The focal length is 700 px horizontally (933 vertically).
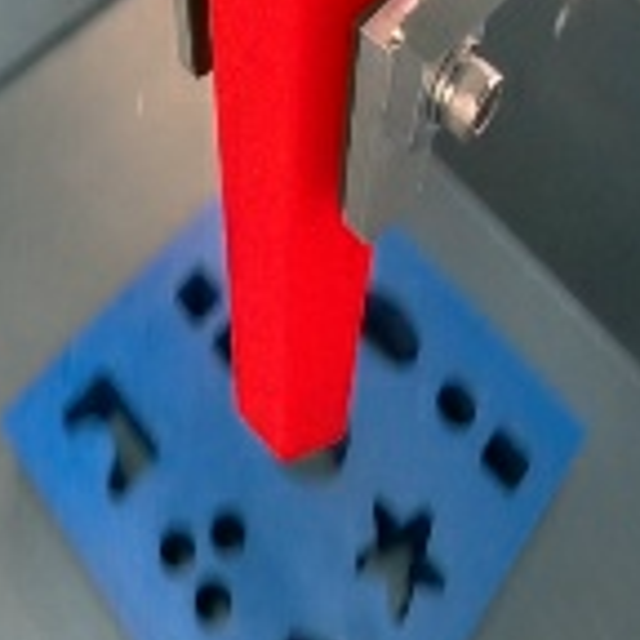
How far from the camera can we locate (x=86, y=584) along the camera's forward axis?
38.7 cm

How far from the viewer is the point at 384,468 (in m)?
0.377

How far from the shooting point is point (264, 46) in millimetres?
121

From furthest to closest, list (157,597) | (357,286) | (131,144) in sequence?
1. (131,144)
2. (157,597)
3. (357,286)

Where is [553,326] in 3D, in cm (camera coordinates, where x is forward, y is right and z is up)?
(47.5, 15.4, -0.2)

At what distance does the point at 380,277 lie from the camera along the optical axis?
416 mm

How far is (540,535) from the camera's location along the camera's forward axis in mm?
424

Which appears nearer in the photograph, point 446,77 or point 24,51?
point 446,77

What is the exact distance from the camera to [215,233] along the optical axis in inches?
16.43

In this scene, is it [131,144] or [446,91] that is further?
[131,144]

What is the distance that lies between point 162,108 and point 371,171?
408 millimetres

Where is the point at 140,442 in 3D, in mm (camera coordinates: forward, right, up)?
(409, -107, -54)

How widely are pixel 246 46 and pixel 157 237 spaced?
356 millimetres

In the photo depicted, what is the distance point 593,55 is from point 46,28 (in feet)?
1.282

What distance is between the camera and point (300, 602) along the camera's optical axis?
349mm

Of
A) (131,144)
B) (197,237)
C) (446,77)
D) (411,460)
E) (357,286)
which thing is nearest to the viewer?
(446,77)

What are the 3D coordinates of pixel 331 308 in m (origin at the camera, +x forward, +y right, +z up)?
(0.184, 0.003, 0.002)

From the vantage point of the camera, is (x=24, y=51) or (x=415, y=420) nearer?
(x=415, y=420)

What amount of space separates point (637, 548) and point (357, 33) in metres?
0.385

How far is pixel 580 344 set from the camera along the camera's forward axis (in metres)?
0.472

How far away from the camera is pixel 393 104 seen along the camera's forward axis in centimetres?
11.5

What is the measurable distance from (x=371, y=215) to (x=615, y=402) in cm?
36.9

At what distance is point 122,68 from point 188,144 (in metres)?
0.078
